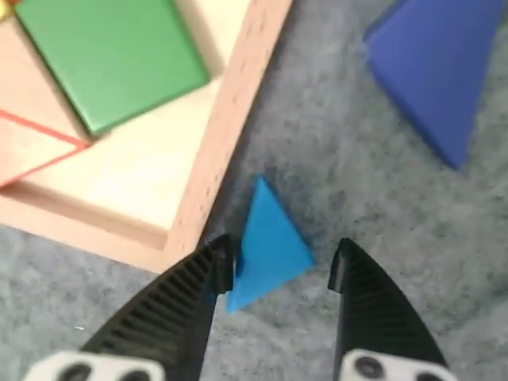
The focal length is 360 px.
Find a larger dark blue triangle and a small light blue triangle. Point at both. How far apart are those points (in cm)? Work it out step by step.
Larger dark blue triangle: at (441, 63), depth ≈ 9.4 cm
Small light blue triangle: at (269, 248), depth ≈ 11.4 cm
Offset in the image plane ≈ 6.8 cm
Depth offset = 11.4 − 9.4 = 2.0 cm
Total distance = √(offset in the image plane² + depth offset²) = √(6.8² + 2.0²) = 7.1 cm
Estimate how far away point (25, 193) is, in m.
0.109
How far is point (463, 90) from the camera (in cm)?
9.7
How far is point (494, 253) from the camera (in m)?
0.123
